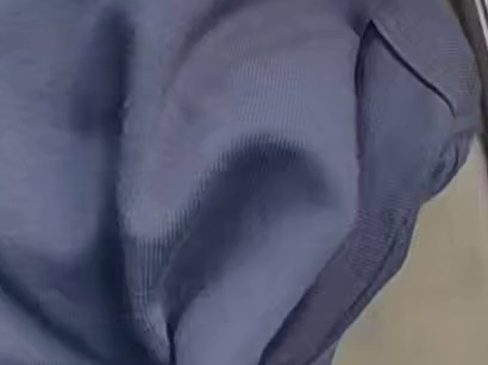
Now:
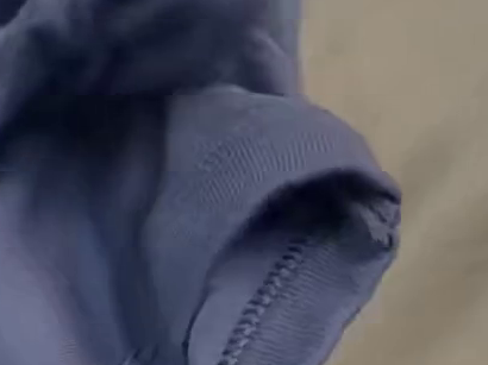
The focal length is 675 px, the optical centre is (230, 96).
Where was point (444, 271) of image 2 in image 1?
out of view
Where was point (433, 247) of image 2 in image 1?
out of view
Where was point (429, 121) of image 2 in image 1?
out of view
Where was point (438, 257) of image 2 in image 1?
out of view
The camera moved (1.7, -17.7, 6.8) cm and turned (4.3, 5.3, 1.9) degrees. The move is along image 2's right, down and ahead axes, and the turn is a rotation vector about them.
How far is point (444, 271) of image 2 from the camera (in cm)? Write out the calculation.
Same point in image 1: out of view, so can't triangulate
Depth ≈ 15.7 cm
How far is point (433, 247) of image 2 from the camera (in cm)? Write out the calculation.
Same point in image 1: out of view, so can't triangulate
Depth ≈ 16.0 cm
